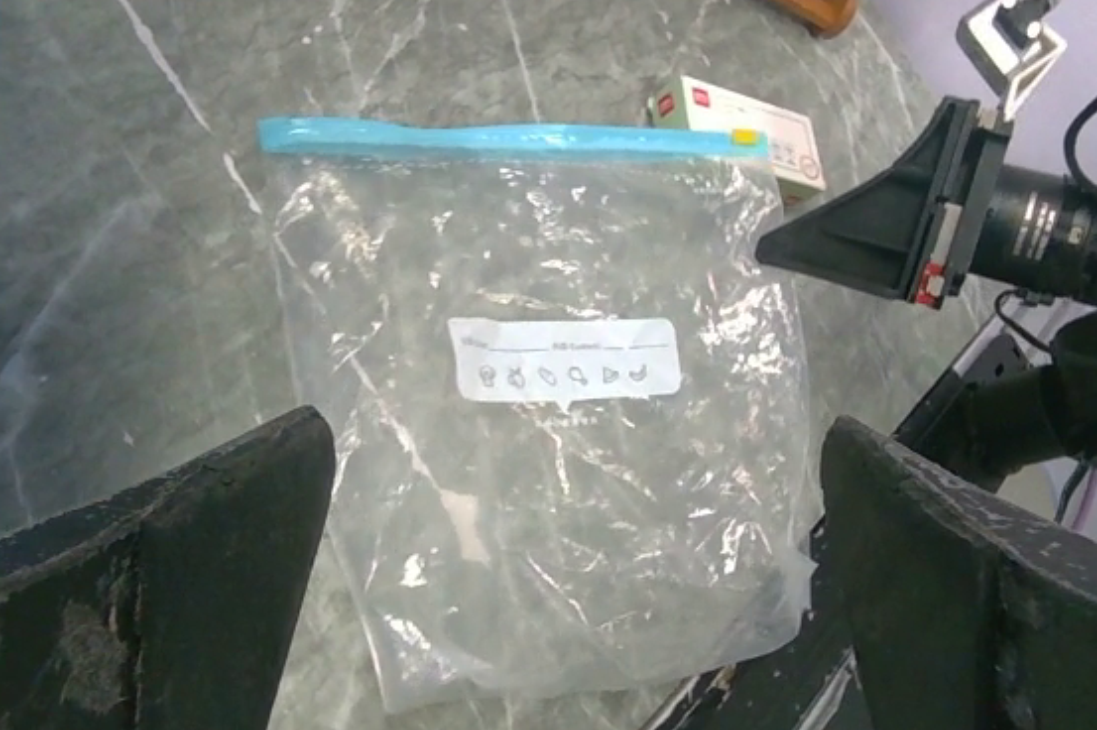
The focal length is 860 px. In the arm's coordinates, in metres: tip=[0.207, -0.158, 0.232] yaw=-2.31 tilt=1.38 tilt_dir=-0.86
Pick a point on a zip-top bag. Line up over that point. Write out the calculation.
Zip-top bag: at (562, 498)
Spot straight below the gripper: (264, 589)
Gap right in the picture: about 0.128 m
Gap up in the picture: about 0.054 m
Picture right, in the arm's axes = (cos(yaw), sin(yaw)) = (cos(-2.31), sin(-2.31)) = (-0.674, -0.739)
Picture up, in the arm's axes = (-sin(yaw), cos(yaw)) = (0.739, -0.674)
Move = gap right * picture right + gap up * picture up = 0.128 * (-0.674, -0.739) + 0.054 * (0.739, -0.674) = (-0.046, -0.131) m
Target = tip + move = (0.207, -0.158) + (-0.046, -0.131) = (0.161, -0.289) m
Length of the move = sqrt((-0.046)^2 + (-0.131)^2) = 0.139 m
Already lined up (within 0.02 m)? 0.139 >= 0.02, so no
